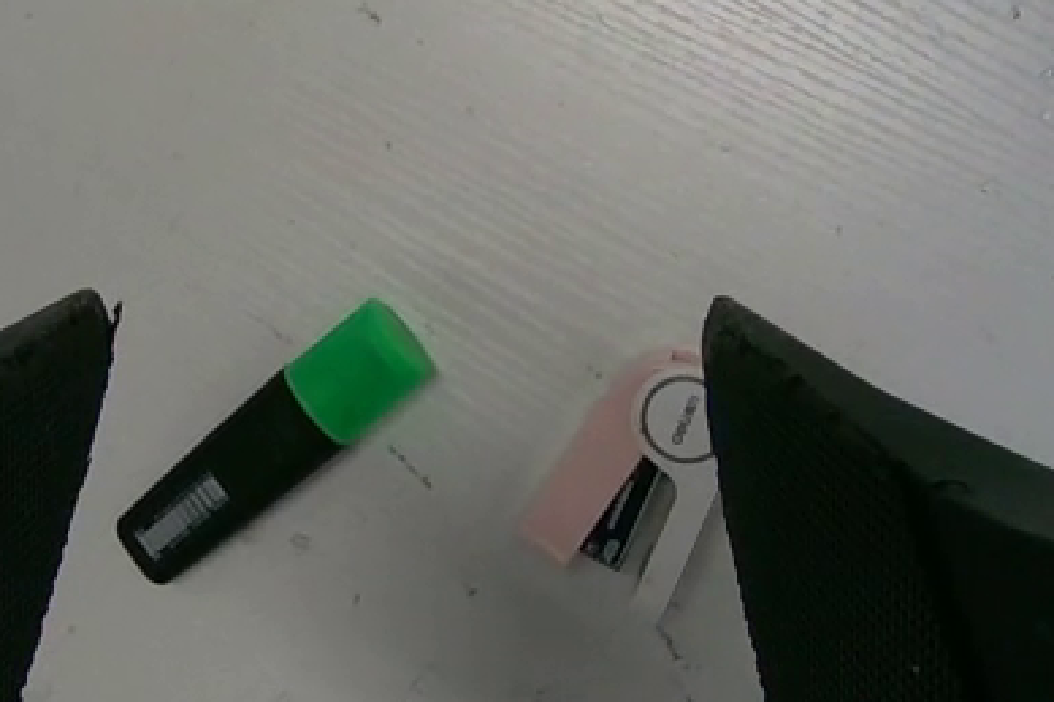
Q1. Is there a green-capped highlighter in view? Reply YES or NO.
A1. YES

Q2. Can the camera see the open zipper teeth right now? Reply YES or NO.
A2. NO

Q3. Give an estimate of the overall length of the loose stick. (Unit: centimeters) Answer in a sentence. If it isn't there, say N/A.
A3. N/A

